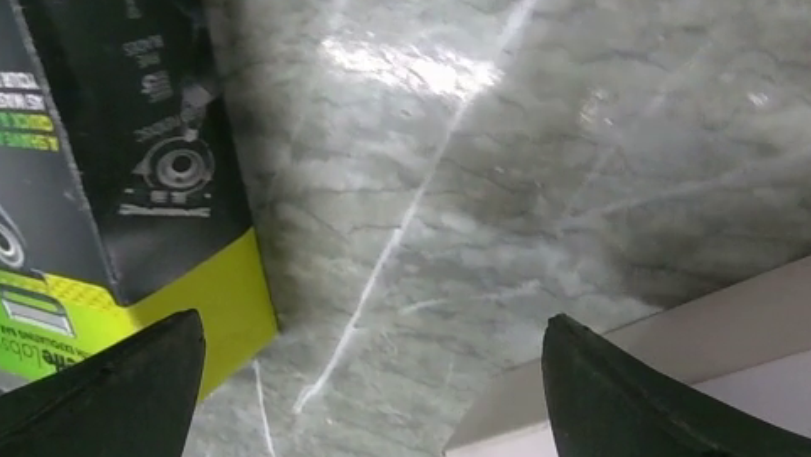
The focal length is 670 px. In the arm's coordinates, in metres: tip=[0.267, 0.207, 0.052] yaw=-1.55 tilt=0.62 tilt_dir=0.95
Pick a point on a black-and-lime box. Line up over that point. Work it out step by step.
Black-and-lime box: at (29, 56)
Spot straight below the gripper: (450, 250)
Gap right in the image ≈ -0.081 m
Gap up in the image ≈ 0.054 m
Image right, in the arm's axes = (cos(yaw), sin(yaw)) = (cos(-1.55), sin(-1.55)) = (0.021, -1.000)
Image up, in the arm's axes = (-sin(yaw), cos(yaw)) = (1.000, 0.021)
Move = gap right × image right + gap up × image up = -0.081 × (0.021, -1.000) + 0.054 × (1.000, 0.021) = (0.052, 0.082) m
Target = tip + move = (0.267, 0.207) + (0.052, 0.082) = (0.319, 0.289) m
Distance to move = √(0.052² + 0.082²) = 0.097 m
Lined up before moving (within 0.02 m)? 0.097 ≥ 0.02, so no
